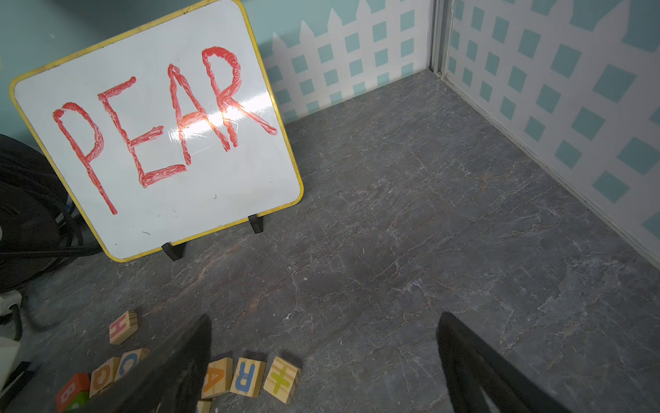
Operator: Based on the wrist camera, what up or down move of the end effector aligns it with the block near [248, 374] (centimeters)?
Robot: down by 18.8 centimeters
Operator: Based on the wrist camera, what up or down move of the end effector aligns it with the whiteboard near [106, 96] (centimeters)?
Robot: up by 6.4 centimeters
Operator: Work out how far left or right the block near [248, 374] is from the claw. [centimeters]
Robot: left by 8.5 centimeters
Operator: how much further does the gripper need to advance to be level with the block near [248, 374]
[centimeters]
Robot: 8.5 centimeters
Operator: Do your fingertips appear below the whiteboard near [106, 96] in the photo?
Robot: yes
